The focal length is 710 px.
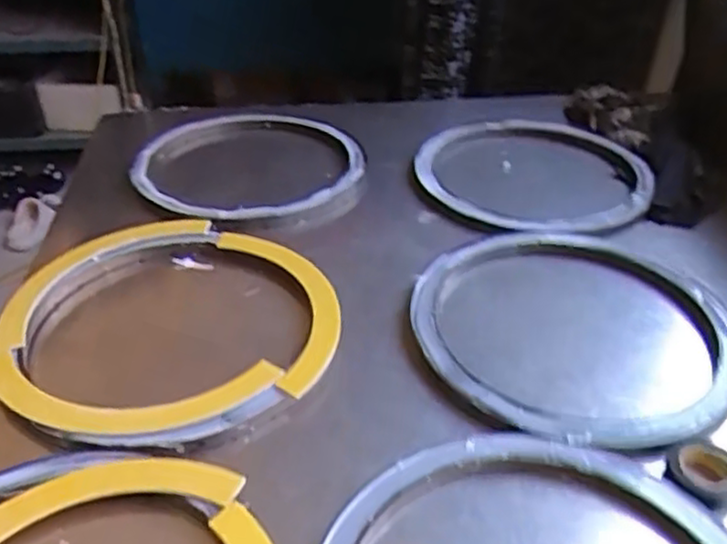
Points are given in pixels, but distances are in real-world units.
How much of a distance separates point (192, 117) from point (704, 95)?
79.7 centimetres

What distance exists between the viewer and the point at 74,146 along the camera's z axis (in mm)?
2192

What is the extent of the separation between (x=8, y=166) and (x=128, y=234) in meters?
1.661

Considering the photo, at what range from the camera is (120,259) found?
2.746ft

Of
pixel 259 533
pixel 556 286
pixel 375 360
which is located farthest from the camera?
pixel 556 286

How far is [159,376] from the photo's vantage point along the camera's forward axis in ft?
2.543

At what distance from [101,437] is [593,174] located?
780 mm

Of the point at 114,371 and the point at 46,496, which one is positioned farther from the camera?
the point at 114,371

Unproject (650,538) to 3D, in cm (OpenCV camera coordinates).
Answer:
(22.4, 20.7, 55.6)

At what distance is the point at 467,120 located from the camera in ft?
3.886

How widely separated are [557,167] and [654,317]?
1.193 feet

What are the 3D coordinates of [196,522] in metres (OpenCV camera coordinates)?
(-0.129, 0.195, 0.554)

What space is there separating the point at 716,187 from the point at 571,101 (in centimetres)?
36.5

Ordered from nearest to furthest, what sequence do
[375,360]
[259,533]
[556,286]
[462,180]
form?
[259,533]
[375,360]
[556,286]
[462,180]

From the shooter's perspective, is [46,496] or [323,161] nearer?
[46,496]

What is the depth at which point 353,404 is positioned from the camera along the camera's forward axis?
2.289ft

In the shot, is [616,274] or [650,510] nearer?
[650,510]

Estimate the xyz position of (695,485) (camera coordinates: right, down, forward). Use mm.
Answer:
(277, 178, 595)

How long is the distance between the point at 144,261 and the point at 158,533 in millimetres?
378

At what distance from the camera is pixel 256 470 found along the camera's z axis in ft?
2.051

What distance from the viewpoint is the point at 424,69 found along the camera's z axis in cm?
178.0

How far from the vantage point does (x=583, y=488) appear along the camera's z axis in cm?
59.2

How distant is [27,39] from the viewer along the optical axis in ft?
6.648
